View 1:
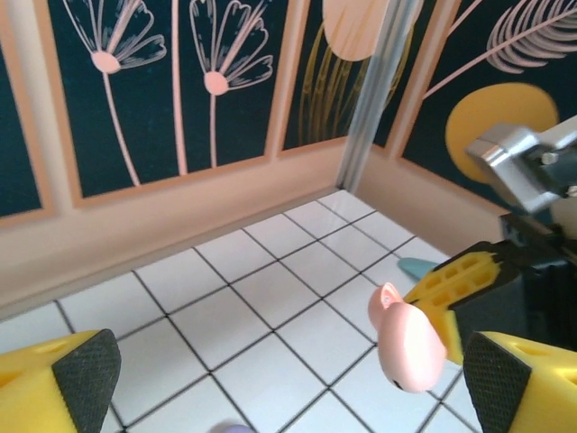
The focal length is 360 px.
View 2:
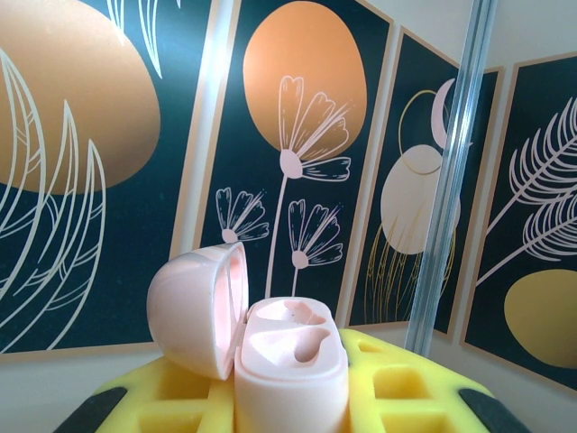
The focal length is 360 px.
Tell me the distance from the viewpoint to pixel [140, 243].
48.8 cm.
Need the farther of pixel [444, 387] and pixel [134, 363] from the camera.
Pixel [134, 363].
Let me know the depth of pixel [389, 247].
78.3 cm.
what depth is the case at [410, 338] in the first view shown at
16.9 cm.
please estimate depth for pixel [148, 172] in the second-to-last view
49.7 cm.
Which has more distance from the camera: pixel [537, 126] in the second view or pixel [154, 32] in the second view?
Pixel [537, 126] in the second view.
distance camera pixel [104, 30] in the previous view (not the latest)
37.0 cm.
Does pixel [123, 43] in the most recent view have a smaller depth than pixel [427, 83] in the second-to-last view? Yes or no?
Yes.
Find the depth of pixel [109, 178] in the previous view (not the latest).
46.1 cm.
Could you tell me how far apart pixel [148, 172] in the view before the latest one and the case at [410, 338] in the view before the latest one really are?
43.1 cm.
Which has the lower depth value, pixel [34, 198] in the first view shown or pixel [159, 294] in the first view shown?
Pixel [34, 198] in the first view shown.
